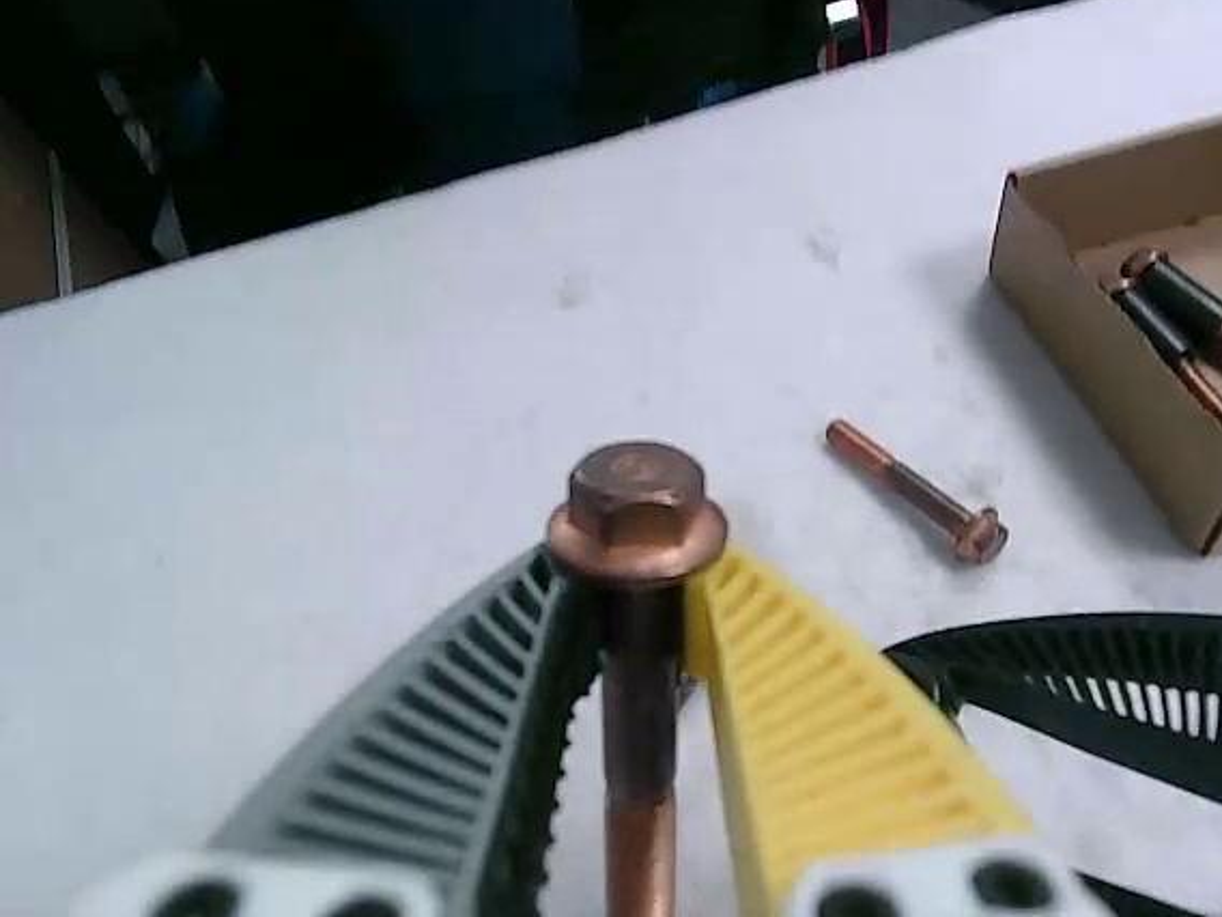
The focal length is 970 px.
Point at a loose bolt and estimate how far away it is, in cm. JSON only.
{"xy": [915, 494], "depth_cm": 33.1}
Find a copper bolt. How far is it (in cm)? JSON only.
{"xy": [635, 519], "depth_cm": 11.4}
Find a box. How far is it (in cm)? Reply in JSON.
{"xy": [1096, 345], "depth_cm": 34.4}
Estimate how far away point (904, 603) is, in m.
0.312
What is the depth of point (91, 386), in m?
0.412
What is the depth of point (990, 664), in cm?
17.1
